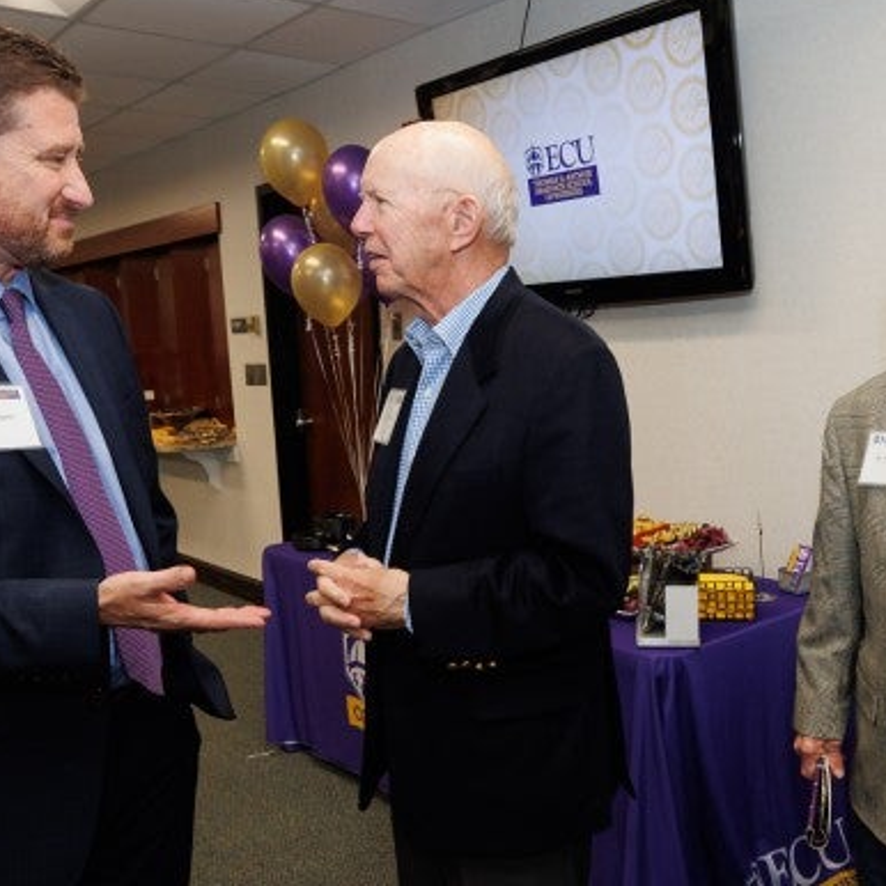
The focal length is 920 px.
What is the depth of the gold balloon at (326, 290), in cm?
342.4
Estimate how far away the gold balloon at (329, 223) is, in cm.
366.7
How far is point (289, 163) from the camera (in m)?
3.619
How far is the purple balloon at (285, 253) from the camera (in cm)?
377.3
